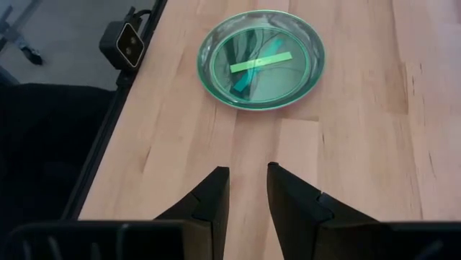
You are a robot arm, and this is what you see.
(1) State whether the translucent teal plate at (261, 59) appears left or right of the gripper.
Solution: Right.
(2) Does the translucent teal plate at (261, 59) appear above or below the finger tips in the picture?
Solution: Above.
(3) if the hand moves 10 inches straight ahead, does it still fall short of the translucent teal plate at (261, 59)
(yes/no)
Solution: No.
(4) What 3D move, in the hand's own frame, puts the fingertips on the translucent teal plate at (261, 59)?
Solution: 1.2 inches right, 1.4 inches up, 8.3 inches forward.
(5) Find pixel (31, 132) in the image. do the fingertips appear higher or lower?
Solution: Lower.
